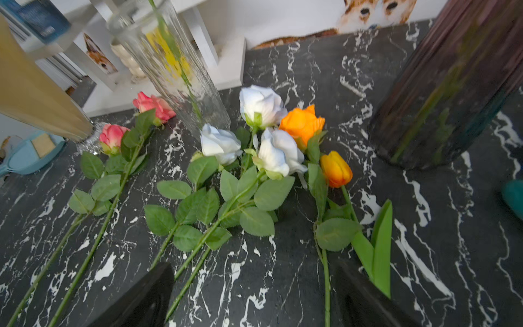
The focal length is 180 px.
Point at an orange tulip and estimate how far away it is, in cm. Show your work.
Location: (336, 170)
Edges: (329, 154), (343, 185)
Apparent size = sqrt((343 - 329)**2 + (185 - 154)**2) = 34 px
Actual size ~ 4.2 cm
Distance from the camera = focal length * actual size / apparent size = 180 * 4.2 / 34 = 22.2 cm
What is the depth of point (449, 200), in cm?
21.3
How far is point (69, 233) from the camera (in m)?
0.34
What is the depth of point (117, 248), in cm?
30.4
